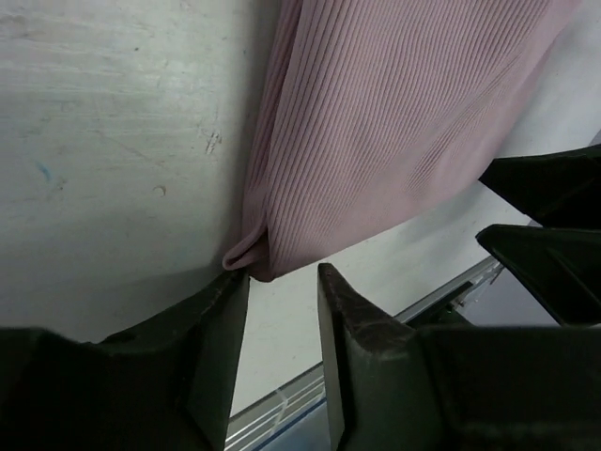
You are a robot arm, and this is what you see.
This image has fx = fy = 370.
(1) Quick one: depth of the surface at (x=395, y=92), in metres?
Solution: 0.11 metres
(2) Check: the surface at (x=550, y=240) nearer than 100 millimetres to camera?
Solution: no
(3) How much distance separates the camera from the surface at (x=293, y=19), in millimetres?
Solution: 91 millimetres
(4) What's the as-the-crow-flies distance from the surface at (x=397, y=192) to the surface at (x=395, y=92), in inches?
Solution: 2 inches
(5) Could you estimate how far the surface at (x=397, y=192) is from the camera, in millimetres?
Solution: 156 millimetres
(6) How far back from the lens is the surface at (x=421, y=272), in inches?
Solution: 14 inches
